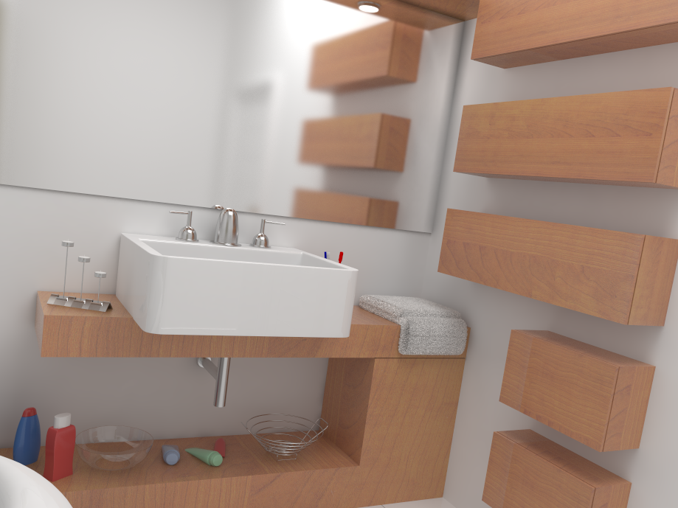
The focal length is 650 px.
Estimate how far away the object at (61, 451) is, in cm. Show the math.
Edge pixels: (62, 413), (57, 480)
Real size ≈ 20.9 cm
Apparent size = sqrt((62 - 57)^2 + (480 - 413)^2) = 67 px
Depth = focal length * real size / apparent size = 650 * 20.9 / 67 = 202.8 cm
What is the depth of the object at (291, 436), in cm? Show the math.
Edge pixels: (244, 425), (322, 433)
Real size ≈ 29.3 cm
Apparent size = sqrt((322 - 244)^2 + (433 - 425)^2) = 78 px
Depth = focal length * real size / apparent size = 650 * 29.3 / 78 = 244.2 cm
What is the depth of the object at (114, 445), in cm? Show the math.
Edge pixels: (75, 443), (152, 443)
Real size ≈ 25.6 cm
Apparent size = 152 - 75 = 77 px
Depth = focal length * real size / apparent size = 650 * 25.6 / 77 = 216.1 cm
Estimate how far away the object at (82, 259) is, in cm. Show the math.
Edge pixels: (70, 241), (70, 307)
Real size ≈ 20.2 cm
Apparent size = 307 - 241 = 66 px
Depth = focal length * real size / apparent size = 650 * 20.2 / 66 = 198.9 cm
